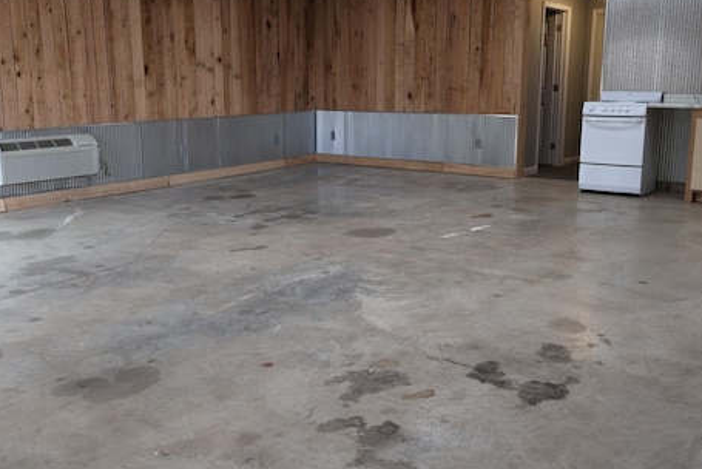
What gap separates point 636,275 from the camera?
15.1ft

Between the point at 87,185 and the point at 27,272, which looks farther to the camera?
the point at 87,185

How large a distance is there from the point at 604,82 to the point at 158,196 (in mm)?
5079

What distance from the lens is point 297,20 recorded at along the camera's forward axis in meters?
10.1

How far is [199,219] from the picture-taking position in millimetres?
6429

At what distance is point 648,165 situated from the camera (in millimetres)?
7580

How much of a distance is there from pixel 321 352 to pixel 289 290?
1005mm

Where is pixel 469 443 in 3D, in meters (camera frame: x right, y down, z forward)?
(0.41, 0.73, 2.51)

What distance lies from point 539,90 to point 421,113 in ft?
5.16

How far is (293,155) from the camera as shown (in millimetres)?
10350

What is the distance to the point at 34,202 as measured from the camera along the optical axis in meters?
7.09

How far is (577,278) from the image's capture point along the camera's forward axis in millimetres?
4523

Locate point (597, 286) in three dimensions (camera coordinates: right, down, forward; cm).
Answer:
(150, 31, 437)

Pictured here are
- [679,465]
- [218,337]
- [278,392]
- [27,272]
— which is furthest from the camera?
[27,272]

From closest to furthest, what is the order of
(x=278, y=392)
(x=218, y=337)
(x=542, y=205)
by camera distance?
(x=278, y=392), (x=218, y=337), (x=542, y=205)

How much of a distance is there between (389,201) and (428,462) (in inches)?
200

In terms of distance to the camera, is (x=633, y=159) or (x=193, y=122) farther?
(x=193, y=122)

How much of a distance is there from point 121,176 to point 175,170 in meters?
0.78

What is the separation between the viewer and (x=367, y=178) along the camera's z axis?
29.6 ft

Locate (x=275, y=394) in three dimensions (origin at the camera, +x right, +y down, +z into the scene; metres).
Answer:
(-0.31, 0.65, 2.89)

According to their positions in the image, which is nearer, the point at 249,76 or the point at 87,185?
the point at 87,185

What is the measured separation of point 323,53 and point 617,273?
675 cm

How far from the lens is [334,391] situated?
2.91 metres
